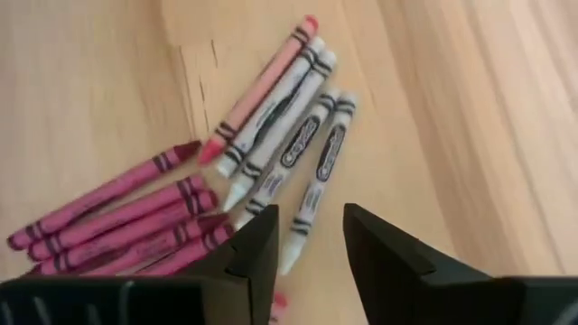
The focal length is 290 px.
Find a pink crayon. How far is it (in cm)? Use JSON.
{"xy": [187, 208], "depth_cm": 13.1}
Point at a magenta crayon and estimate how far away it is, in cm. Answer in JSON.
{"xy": [83, 231], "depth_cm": 12.6}
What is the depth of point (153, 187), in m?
0.136
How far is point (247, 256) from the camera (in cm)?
6.6
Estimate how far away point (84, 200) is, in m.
0.130
